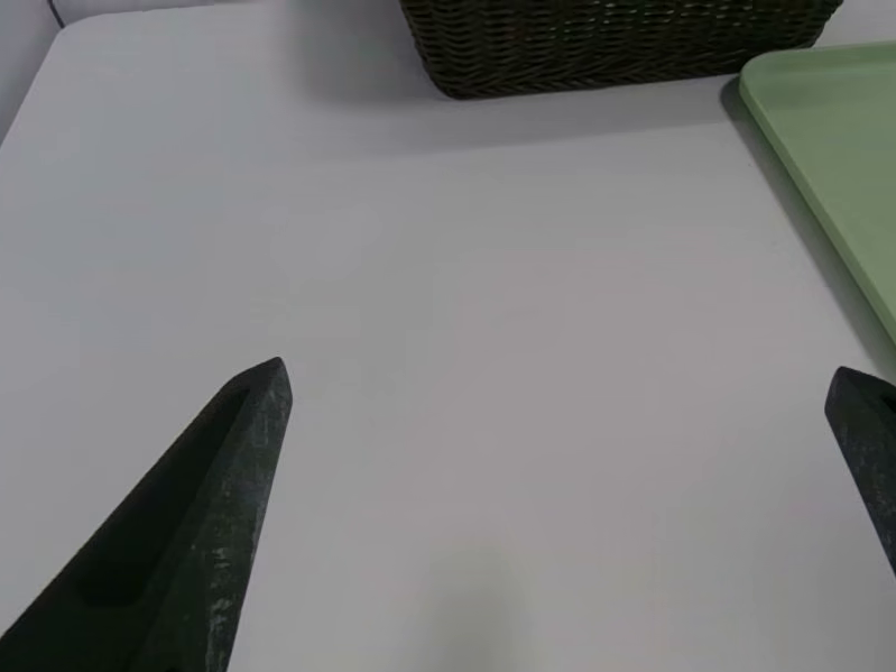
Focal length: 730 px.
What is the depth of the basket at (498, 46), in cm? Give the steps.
True size ≈ 20.7 cm
Opposite edges: (418, 49), (773, 49)
Size in the image = 773 - 418 = 355 px
Distance from the camera = focal length · true size / size in the image = 730 · 20.7 / 355 = 42.6 cm
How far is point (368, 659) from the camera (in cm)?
22.8
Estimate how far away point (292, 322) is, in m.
0.320
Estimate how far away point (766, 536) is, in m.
0.250
